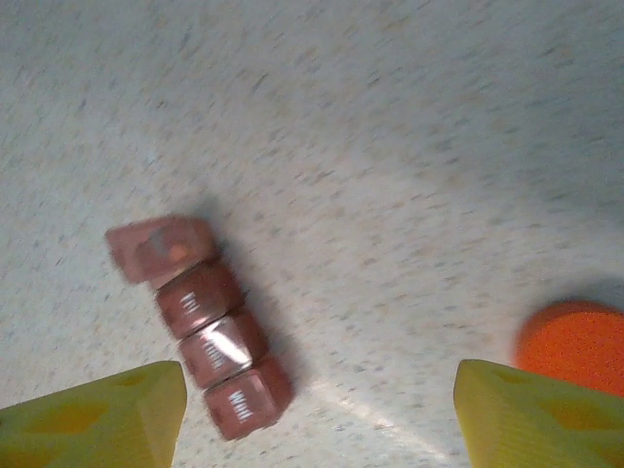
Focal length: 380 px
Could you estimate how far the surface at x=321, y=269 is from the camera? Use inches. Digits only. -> 7.7
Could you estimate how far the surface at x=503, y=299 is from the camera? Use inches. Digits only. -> 6.5
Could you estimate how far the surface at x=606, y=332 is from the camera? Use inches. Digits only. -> 5.4
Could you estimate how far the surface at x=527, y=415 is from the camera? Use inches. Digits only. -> 2.5
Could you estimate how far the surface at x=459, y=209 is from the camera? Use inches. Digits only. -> 6.7
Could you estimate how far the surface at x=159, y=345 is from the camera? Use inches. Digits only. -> 9.2
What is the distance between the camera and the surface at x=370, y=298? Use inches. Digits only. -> 7.3
